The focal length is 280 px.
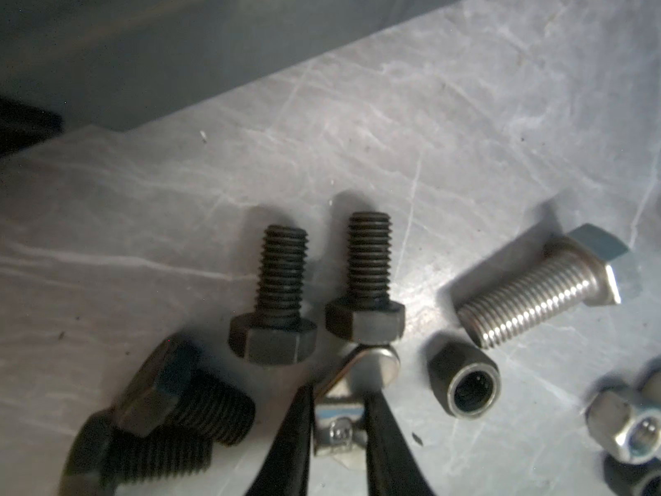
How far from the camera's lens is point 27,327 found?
84 mm

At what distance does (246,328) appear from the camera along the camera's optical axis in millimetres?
71

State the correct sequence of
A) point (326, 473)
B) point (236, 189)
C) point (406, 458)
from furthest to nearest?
point (326, 473), point (236, 189), point (406, 458)

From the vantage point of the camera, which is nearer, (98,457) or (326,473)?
(98,457)

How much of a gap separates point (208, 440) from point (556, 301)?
11.4 cm

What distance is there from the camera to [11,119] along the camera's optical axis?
0.05 meters

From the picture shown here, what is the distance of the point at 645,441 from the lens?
11.1 centimetres

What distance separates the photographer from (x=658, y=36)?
0.304ft

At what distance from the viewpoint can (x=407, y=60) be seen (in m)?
0.08

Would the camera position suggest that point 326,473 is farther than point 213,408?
Yes

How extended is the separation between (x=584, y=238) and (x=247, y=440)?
5.03 inches

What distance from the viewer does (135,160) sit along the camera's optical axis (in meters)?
0.08

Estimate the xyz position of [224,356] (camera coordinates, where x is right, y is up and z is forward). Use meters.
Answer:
(-0.034, -0.033, 0.092)

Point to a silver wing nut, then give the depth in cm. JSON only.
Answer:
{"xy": [371, 364], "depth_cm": 8.2}

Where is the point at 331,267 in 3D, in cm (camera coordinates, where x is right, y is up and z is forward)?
(0.1, -0.6, 9.2)

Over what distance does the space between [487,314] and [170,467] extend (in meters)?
0.10

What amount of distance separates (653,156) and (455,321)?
0.10 meters

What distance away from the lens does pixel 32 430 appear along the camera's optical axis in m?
0.09
